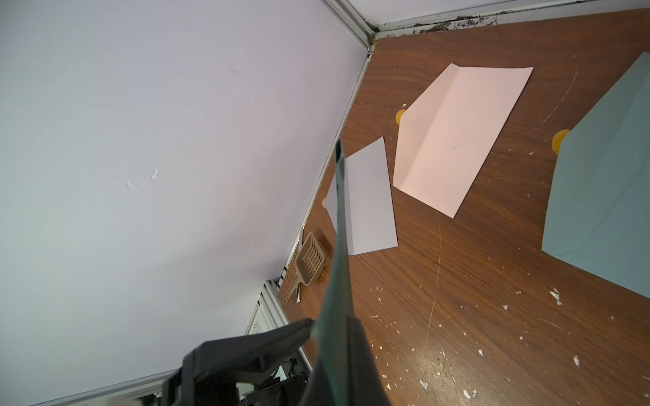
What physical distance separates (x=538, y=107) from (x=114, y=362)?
98.3cm

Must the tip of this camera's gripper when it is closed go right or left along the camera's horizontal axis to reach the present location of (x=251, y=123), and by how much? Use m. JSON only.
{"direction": "left", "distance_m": 0.185}

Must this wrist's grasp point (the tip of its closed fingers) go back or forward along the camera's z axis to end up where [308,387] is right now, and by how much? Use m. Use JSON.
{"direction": "back", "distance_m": 0.032}

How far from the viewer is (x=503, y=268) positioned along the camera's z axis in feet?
1.00

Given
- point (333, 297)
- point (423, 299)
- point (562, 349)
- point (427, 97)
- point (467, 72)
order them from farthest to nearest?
point (427, 97) → point (467, 72) → point (423, 299) → point (562, 349) → point (333, 297)

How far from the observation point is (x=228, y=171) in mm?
532

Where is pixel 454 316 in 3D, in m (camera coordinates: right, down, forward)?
(0.178, 0.153, 0.329)

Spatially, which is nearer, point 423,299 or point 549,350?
point 549,350

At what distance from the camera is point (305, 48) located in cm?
52.3

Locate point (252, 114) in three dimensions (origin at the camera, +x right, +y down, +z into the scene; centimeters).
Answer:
(-18.0, -18.8, 51.7)

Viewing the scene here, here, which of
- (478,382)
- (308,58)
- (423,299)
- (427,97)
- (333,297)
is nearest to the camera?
(333,297)

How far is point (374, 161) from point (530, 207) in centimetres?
28.8

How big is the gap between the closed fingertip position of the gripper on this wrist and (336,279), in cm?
2.0

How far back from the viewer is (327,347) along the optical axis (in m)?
0.08

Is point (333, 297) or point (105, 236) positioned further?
point (105, 236)

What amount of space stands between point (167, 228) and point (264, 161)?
0.26 m

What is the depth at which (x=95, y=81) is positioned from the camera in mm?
370

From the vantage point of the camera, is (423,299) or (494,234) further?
(423,299)

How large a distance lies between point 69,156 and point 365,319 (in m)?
0.58

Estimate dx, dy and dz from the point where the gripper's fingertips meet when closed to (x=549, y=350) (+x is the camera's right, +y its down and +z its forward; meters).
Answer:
(0.245, 0.105, 0.160)

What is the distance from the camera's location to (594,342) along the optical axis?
0.23 m

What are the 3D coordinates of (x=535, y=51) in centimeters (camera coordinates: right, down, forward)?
(30.7, -21.3, 34.1)

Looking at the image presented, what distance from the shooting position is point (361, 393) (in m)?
0.06

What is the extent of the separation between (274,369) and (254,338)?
1.14 inches

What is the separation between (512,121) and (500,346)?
0.29m

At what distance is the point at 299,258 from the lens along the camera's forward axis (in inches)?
23.37

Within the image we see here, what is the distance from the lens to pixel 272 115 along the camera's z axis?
540 millimetres
